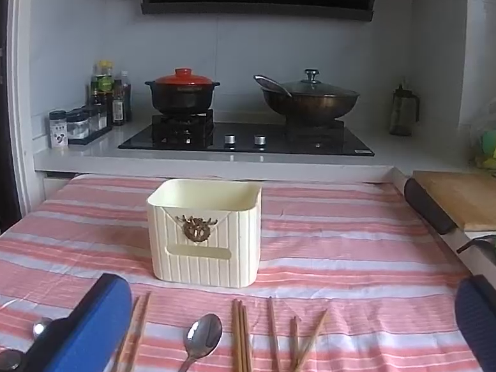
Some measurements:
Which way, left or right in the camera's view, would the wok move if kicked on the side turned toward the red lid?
Right

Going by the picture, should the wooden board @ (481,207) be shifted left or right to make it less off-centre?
Left

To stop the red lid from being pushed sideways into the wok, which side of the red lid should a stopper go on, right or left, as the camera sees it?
Right

